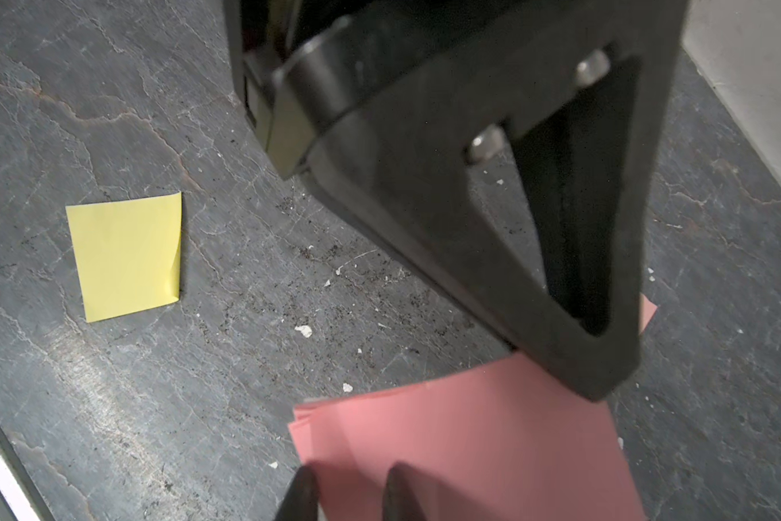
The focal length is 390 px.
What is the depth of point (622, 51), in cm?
6.1
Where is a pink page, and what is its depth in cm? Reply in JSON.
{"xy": [523, 486], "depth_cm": 8.9}
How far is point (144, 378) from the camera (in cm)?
26.8
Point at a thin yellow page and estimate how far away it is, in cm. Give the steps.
Position in the image: (125, 235)
Endpoints: (123, 201), (141, 310)
Size in the image = sqrt((141 - 123)^2 + (310 - 201)^2) = 110 px
Real size ≈ 7.5 cm
Distance = focal length * real size / size in the image = 390 * 7.5 / 110 = 26.6 cm
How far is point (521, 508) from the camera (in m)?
0.090
